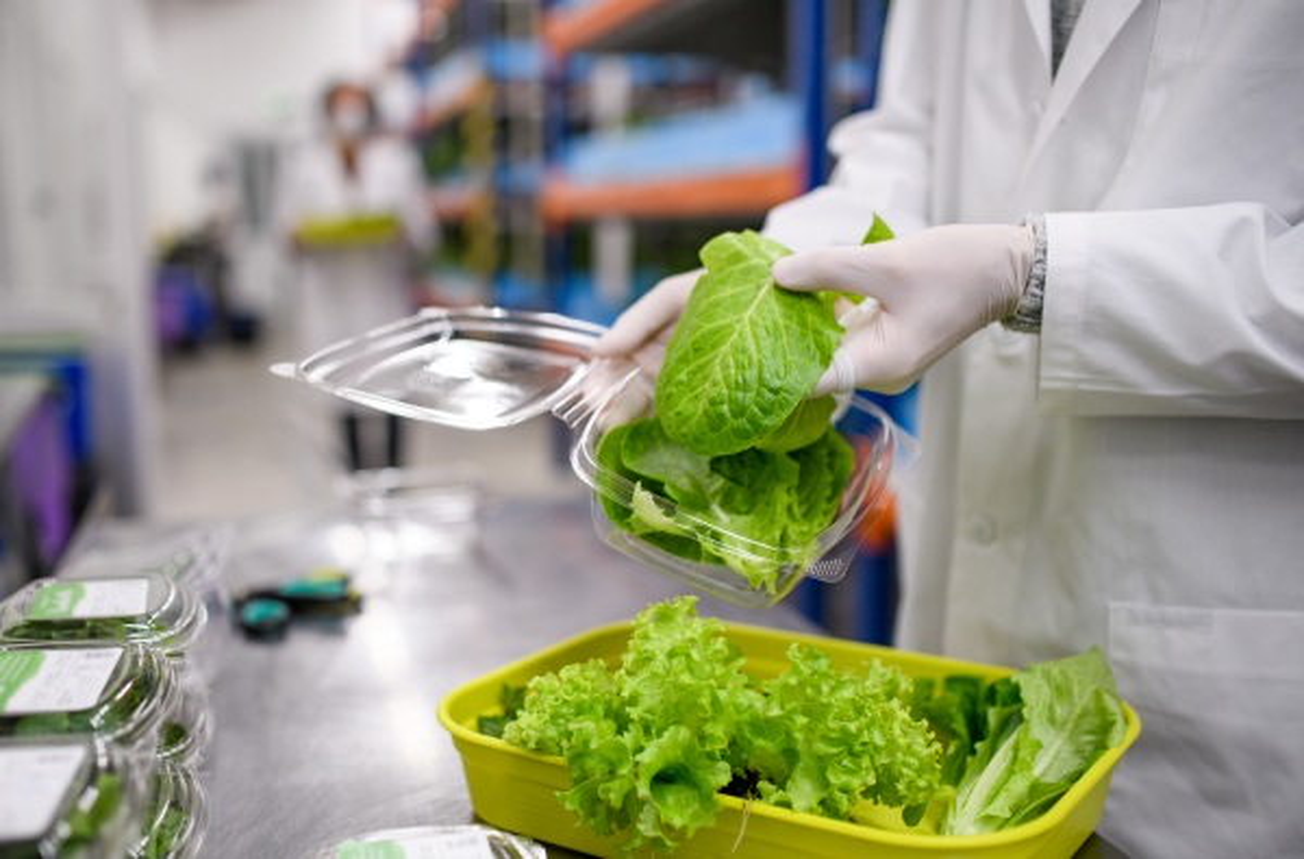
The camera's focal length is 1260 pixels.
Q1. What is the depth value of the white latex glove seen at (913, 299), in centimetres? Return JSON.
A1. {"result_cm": 68.4}

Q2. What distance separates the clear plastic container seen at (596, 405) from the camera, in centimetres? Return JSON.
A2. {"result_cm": 70.8}

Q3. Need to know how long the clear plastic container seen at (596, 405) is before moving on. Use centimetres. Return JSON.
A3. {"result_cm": 34.6}

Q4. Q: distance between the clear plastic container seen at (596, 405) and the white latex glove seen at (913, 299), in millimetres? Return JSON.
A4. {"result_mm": 184}

